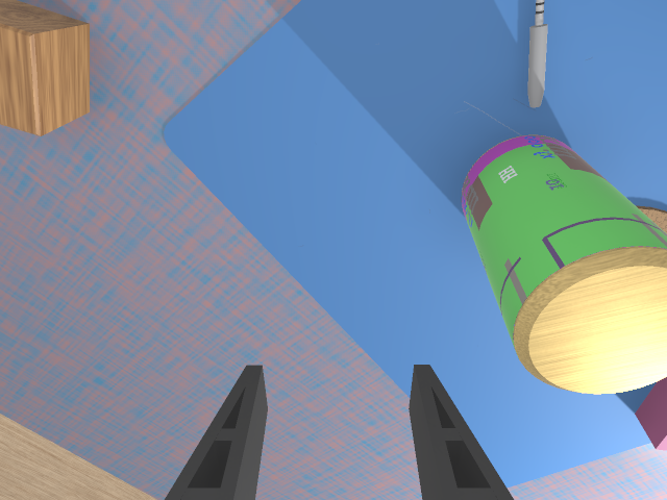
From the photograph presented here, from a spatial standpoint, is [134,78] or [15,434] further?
[15,434]

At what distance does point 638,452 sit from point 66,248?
0.468 metres

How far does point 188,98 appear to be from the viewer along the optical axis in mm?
245

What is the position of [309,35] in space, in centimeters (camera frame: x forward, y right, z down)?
(22.3, -1.2, -10.6)

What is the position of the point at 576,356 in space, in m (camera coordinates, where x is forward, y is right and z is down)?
(0.160, 0.087, 0.038)

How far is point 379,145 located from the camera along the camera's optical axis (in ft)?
0.820

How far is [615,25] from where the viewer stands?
211mm

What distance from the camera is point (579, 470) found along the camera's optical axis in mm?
388

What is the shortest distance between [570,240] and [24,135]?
0.291 m

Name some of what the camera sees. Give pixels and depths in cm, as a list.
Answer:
- cube [42, 68]: 20.2 cm
- plug [537, 57]: 21.4 cm
- can [569, 267]: 14.5 cm

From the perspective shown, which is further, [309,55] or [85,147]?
[85,147]

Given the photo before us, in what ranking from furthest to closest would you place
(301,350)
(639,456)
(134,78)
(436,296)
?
(639,456)
(301,350)
(436,296)
(134,78)

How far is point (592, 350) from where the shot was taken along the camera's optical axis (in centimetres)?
15.8

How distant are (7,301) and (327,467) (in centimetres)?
29.7

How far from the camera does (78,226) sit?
0.294m

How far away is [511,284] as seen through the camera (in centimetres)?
16.8

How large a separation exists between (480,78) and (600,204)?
97mm

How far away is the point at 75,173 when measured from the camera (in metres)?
0.274
